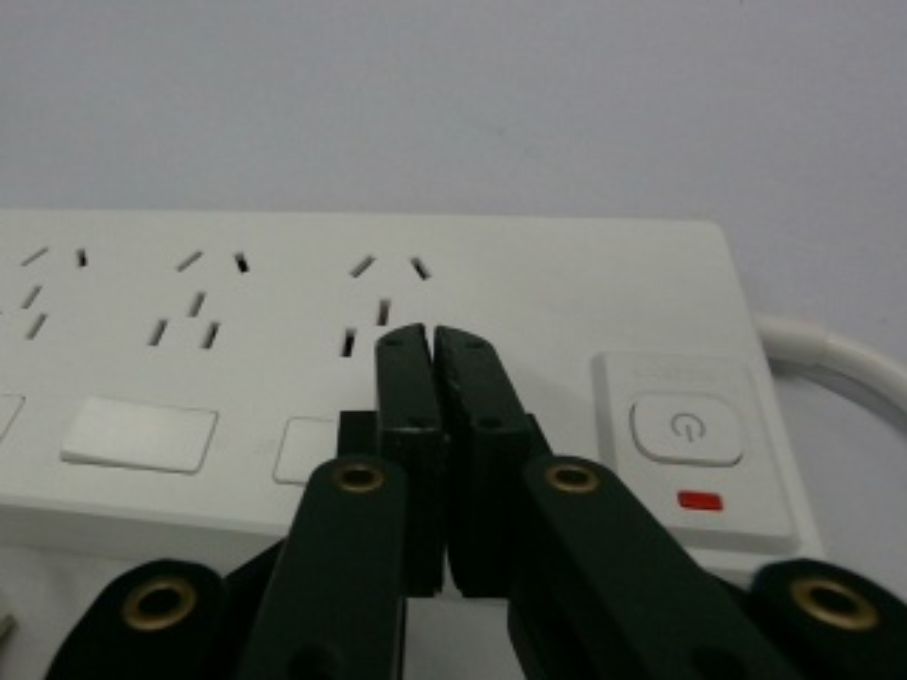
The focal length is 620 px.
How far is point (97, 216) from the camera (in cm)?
16.7
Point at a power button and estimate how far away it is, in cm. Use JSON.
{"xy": [684, 423], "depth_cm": 10.9}
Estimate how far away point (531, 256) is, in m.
0.14
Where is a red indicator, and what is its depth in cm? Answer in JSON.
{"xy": [693, 500], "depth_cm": 9.9}
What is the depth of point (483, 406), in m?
0.08
